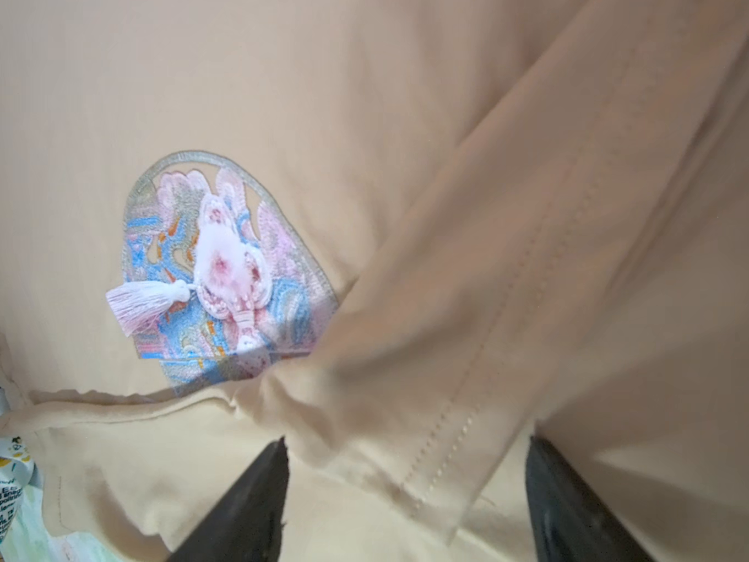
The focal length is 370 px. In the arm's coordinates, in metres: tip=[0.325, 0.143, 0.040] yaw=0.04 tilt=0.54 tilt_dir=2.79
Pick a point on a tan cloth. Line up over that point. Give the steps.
Tan cloth: pixel (555, 113)
Where the gripper would land: (425, 428)
Gap right in the picture: about 0.025 m
Gap up in the picture: about 0.079 m
Picture right, in the arm's axes = (cos(yaw), sin(yaw)) = (cos(0.04), sin(0.04)) = (0.999, 0.040)
Picture up, in the arm's axes = (-sin(yaw), cos(yaw)) = (-0.040, 0.999)
Move = gap right * picture right + gap up * picture up = 0.025 * (0.999, 0.040) + 0.079 * (-0.040, 0.999) = (0.022, 0.080) m
Target = tip + move = (0.325, 0.143) + (0.022, 0.080) = (0.347, 0.223) m
Length of the move = sqrt(0.022^2 + 0.080^2) = 0.083 m
Lined up already (within 0.02 m)? 0.083 >= 0.02, so no
